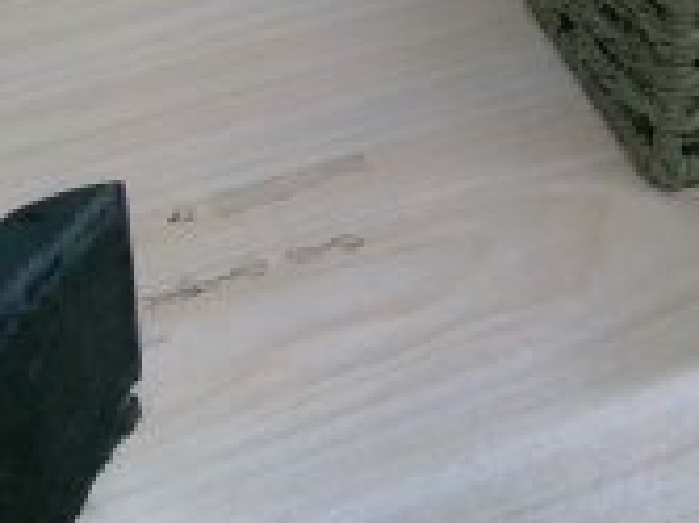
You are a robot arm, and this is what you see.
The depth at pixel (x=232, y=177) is 24.3 centimetres.
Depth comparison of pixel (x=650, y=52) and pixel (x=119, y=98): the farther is pixel (x=119, y=98).
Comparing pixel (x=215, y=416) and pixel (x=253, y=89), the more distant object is pixel (x=253, y=89).
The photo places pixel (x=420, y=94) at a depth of 25.0 centimetres.
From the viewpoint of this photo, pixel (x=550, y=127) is 23.3 centimetres away.
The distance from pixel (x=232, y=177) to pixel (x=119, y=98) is 5.6 centimetres.
